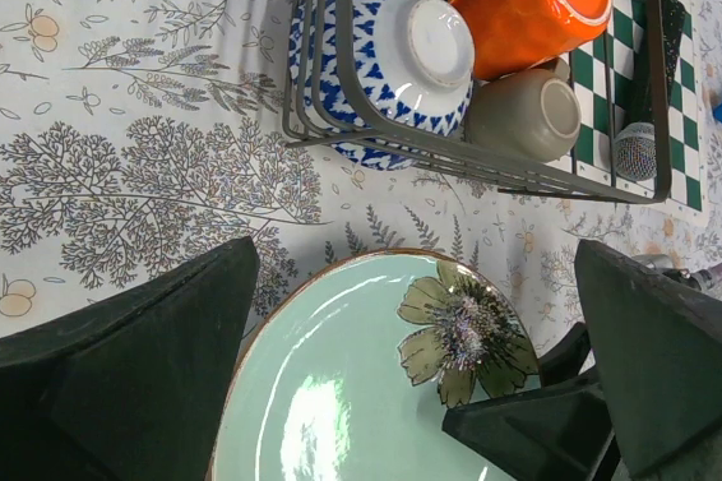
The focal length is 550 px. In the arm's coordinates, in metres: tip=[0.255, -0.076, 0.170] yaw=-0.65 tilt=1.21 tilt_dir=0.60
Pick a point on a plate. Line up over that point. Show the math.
Plate: at (328, 417)
Where the gripper would land: (204, 271)
Error right in the picture ~ 0.069 m
Error up in the picture ~ -0.077 m
Picture right, in the arm's axes = (cos(yaw), sin(yaw)) = (cos(-0.65), sin(-0.65)) = (0.796, -0.605)
Picture up, in the arm's axes = (-sin(yaw), cos(yaw)) = (0.605, 0.796)
Move = error right * picture right + error up * picture up = 0.069 * (0.796, -0.605) + (-0.077) * (0.605, 0.796) = (0.008, -0.103) m
Goal = tip + move = (0.255, -0.076) + (0.008, -0.103) = (0.263, -0.179) m
Distance to move = sqrt(0.008**2 + (-0.103)**2) = 0.103 m
Already lined up (within 0.02 m)? 0.103 >= 0.02, so no
